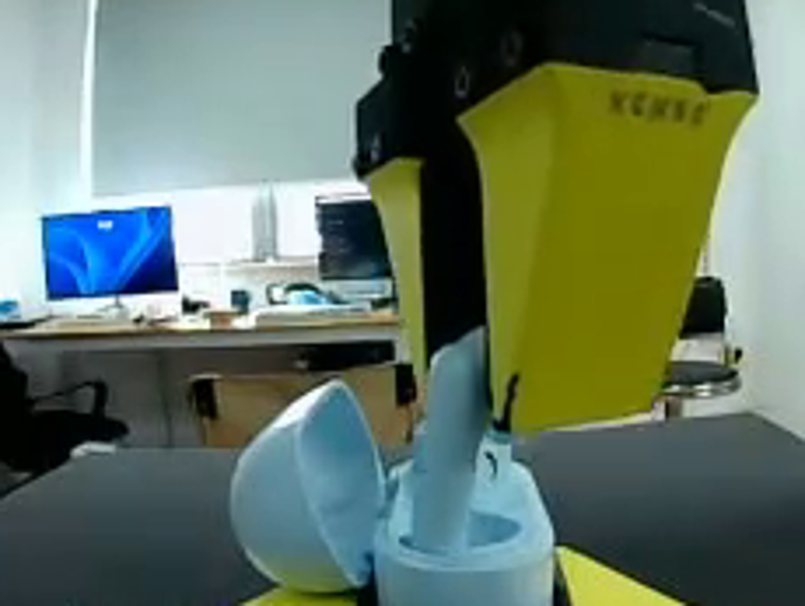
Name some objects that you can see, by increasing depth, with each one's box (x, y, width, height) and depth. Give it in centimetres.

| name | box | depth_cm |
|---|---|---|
| black office chair | [658, 277, 84, 140] | 198.6 |
| computer monitor | [315, 196, 77, 98] | 270.8 |
| computer monitor | [42, 207, 136, 94] | 275.0 |

